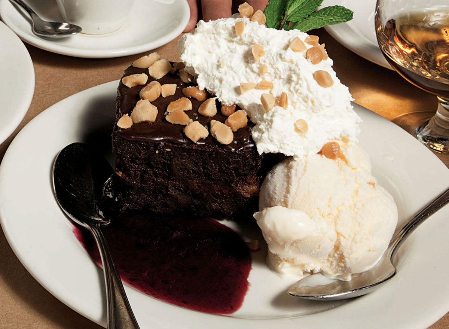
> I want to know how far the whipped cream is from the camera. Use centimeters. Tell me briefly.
34.7 cm from the camera.
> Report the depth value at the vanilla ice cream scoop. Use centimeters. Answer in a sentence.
It's about 33.6 cm away.
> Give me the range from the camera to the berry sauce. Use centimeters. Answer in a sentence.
Its depth is about 33.8 cm.
